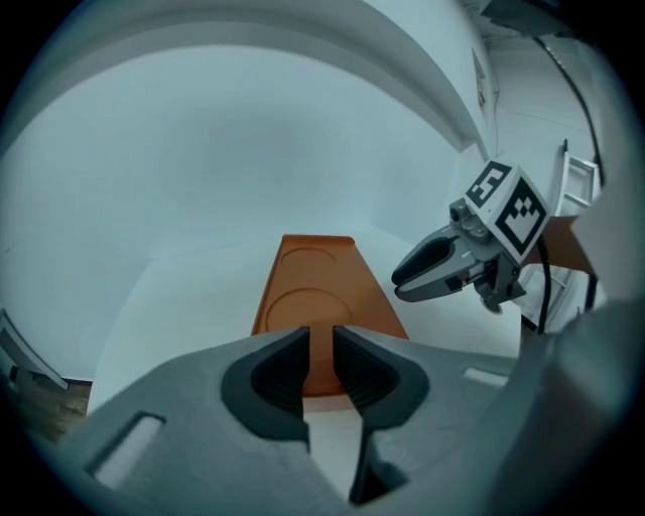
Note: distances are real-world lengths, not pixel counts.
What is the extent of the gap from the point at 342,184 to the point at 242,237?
1.235ft

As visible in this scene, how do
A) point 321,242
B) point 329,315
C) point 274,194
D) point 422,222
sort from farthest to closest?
point 422,222, point 274,194, point 321,242, point 329,315

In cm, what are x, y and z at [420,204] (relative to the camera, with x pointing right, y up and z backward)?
(60.9, 33.1, -82.4)

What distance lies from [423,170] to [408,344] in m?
0.988

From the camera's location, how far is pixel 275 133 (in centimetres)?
33.5

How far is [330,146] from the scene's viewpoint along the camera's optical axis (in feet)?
1.388

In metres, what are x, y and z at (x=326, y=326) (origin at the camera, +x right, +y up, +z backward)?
(0.003, -0.061, -0.127)

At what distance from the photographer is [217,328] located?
0.677 feet

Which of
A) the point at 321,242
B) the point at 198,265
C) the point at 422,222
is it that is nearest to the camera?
the point at 321,242

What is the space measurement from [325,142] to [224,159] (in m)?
0.298

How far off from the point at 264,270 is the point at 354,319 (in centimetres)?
26.3

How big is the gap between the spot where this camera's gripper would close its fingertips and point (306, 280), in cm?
6.5

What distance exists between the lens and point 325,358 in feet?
0.353

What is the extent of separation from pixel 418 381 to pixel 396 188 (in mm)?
788

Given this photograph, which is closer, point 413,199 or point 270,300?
point 270,300

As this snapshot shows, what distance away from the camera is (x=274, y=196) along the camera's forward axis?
41.5cm

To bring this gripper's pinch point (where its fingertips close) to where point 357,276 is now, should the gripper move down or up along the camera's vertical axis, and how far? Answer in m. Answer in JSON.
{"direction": "up", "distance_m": 0.030}

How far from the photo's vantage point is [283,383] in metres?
0.069

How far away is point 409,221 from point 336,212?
557 mm

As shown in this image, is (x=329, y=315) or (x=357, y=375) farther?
(x=329, y=315)

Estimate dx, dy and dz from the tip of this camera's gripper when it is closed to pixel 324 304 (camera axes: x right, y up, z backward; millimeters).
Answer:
(-7, 7, -32)

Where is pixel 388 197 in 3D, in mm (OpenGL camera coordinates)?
(307, 282, -652)

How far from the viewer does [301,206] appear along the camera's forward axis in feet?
1.549

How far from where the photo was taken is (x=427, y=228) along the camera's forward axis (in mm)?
995

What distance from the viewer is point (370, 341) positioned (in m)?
0.077

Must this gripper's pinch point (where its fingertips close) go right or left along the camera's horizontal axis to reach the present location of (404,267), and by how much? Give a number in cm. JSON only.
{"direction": "right", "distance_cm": 10.9}

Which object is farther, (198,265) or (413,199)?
(413,199)
